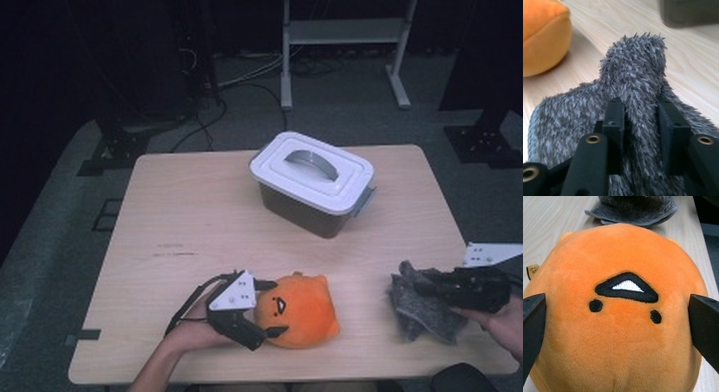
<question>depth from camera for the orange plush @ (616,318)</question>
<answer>8.2 centimeters.</answer>
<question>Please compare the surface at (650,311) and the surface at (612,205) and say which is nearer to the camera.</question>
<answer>The surface at (650,311).</answer>
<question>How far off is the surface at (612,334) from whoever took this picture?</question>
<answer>7.9 centimeters.</answer>
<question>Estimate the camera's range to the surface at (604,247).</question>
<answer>9.5 centimeters.</answer>
